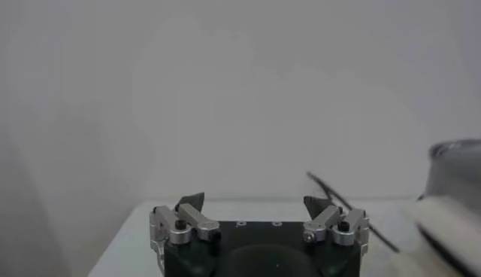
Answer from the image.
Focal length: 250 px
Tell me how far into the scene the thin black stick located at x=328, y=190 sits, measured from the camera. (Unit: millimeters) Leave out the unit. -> 583
